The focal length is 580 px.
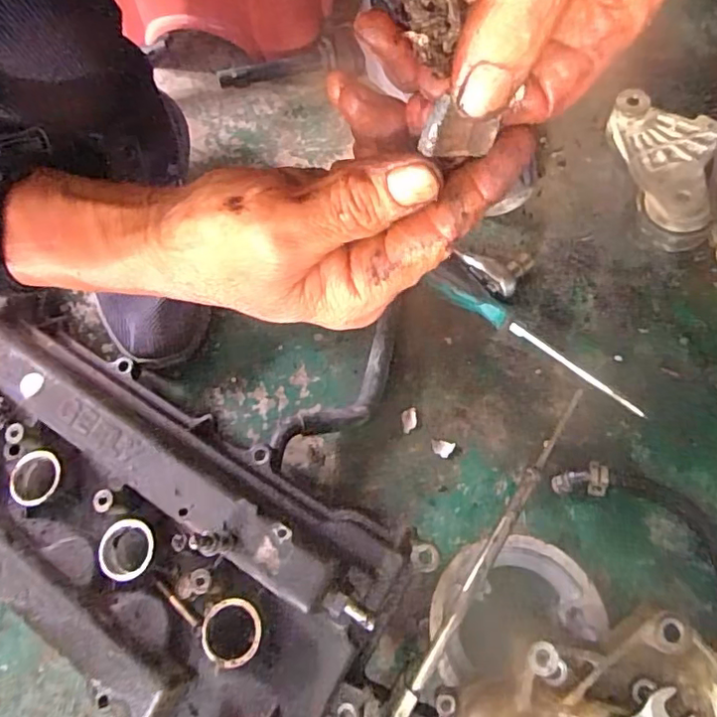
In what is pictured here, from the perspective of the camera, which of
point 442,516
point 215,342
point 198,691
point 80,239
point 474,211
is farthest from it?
point 215,342

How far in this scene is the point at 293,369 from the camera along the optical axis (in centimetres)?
50.2

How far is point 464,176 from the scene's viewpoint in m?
0.183

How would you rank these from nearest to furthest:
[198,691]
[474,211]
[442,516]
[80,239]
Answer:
1. [474,211]
2. [80,239]
3. [198,691]
4. [442,516]

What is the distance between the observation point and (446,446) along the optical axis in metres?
0.477

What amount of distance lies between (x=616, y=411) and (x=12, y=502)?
1.514ft

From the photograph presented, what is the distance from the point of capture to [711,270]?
504mm

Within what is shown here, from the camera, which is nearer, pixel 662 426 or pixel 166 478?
pixel 166 478

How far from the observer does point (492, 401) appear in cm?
48.6

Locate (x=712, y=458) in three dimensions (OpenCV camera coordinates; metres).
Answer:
(0.279, 0.076, 0.464)

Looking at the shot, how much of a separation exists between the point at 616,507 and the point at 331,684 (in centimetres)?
24.6

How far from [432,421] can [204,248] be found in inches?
12.94

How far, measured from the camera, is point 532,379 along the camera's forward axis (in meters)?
0.486

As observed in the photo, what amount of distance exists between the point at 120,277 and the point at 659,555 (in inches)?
16.78

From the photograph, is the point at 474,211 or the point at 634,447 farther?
the point at 634,447

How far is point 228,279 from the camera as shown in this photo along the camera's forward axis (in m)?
0.194

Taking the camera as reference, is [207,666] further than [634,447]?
No

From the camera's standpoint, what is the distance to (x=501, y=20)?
0.470 ft

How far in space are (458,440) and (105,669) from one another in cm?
28.5

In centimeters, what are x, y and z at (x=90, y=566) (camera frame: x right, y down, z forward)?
(-17.7, 13.4, 39.6)

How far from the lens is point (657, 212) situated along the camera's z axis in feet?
1.603

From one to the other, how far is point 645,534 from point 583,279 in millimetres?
212

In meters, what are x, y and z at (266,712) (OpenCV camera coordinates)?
(-0.054, 0.205, 0.360)
